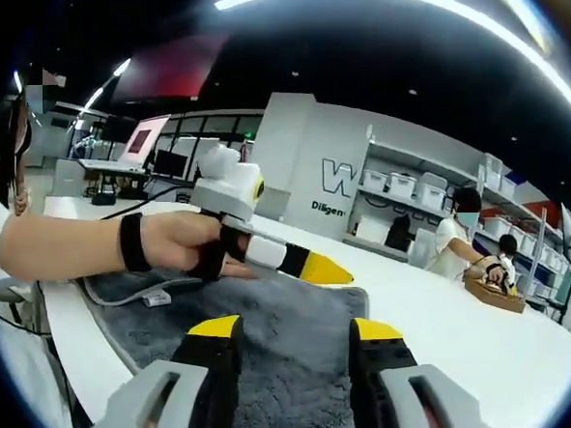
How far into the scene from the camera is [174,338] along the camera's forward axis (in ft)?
0.48

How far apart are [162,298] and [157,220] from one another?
9.5cm

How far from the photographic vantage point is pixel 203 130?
4.22 meters

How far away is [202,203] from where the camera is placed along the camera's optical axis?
201mm

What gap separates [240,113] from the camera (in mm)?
3902

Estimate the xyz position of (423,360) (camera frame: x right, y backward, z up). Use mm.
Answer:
(192, -178, -200)

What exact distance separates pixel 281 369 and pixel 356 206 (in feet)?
8.92

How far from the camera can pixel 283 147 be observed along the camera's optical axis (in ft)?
9.31

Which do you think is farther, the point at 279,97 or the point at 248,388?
the point at 279,97

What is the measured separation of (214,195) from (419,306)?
0.50 m

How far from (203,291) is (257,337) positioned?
0.11 metres

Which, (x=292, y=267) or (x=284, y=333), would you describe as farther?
(x=284, y=333)

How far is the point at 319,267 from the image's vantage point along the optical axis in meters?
0.17

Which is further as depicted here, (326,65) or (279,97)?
(279,97)

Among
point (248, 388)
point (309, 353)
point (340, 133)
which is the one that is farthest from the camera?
point (340, 133)

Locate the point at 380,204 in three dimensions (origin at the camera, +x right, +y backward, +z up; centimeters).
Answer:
(128.4, -257.5, 14.5)

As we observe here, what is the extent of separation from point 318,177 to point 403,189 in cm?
126.9

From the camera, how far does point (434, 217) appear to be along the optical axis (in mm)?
2230

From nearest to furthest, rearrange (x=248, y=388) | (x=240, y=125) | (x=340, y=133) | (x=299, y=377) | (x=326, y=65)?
(x=248, y=388) < (x=299, y=377) < (x=326, y=65) < (x=340, y=133) < (x=240, y=125)

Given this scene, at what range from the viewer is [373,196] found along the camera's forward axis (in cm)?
257.7

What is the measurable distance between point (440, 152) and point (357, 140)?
4.208 feet

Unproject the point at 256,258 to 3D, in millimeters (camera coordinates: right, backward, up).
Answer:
(-25, -169, -37)

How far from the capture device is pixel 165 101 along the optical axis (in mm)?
631
